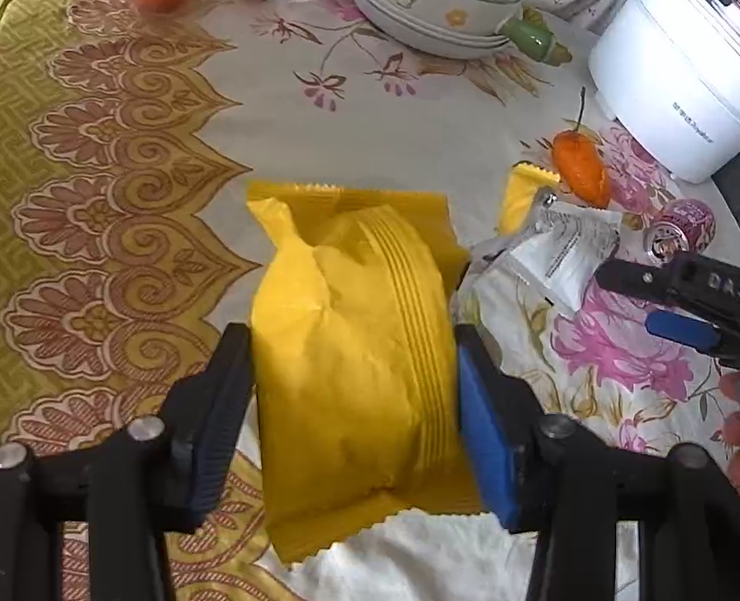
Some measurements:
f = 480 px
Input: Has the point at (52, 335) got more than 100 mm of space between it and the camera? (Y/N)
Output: Y
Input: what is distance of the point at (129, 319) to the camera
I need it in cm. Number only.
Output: 20.5
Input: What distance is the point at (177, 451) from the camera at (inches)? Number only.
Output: 2.9
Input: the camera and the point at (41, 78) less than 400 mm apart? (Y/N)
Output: Y
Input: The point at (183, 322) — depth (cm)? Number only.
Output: 21.6
